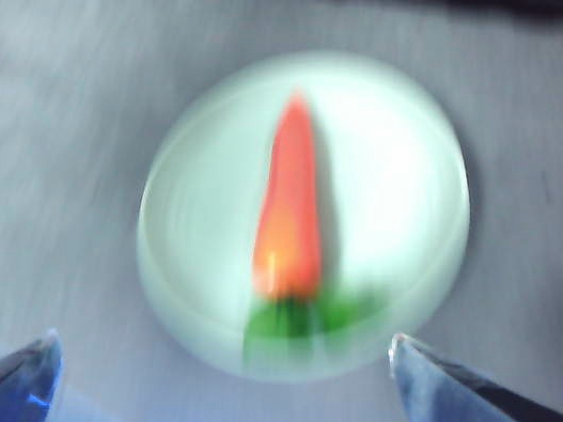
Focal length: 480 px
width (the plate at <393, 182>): 0.21m
